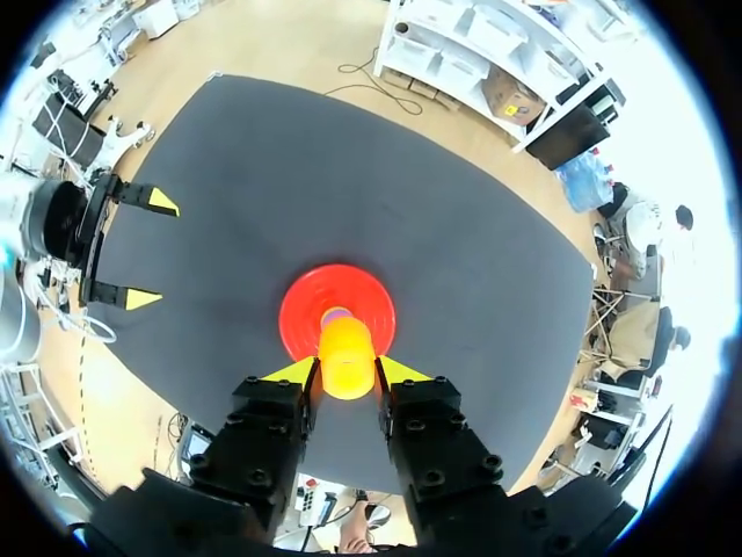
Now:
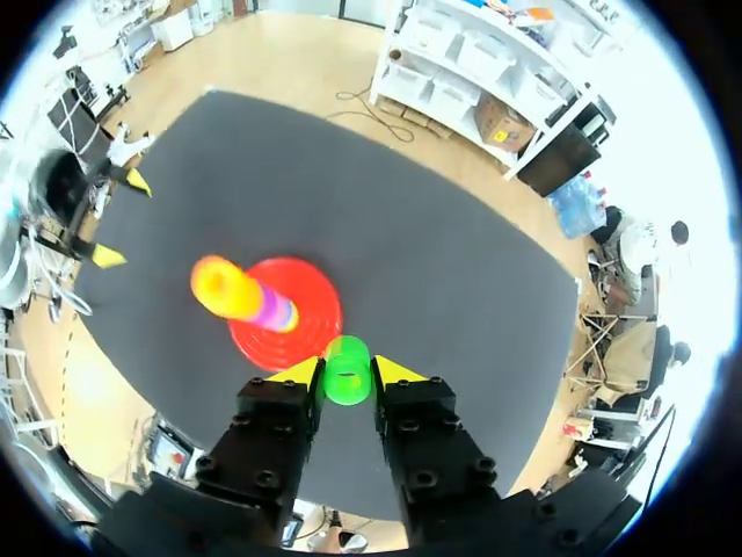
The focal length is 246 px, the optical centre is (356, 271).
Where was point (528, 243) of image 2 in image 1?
[552, 233]
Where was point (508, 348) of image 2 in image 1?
[535, 335]
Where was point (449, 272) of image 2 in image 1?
[487, 266]
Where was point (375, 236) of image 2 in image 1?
[420, 234]
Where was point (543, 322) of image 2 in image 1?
[564, 308]
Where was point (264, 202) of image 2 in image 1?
[301, 202]
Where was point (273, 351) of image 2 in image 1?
hidden
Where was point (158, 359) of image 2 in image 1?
[200, 378]
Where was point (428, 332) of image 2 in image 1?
[470, 325]
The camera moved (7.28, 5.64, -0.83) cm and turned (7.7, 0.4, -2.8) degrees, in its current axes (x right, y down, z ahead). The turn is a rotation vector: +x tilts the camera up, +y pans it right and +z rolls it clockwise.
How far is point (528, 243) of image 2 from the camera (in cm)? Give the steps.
In image 1: (552, 233)
Lens distortion: too large to triangulate
Depth ≈ 45.5 cm
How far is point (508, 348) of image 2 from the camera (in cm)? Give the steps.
In image 1: (535, 335)
Lens distortion: too large to triangulate
Depth ≈ 39.2 cm
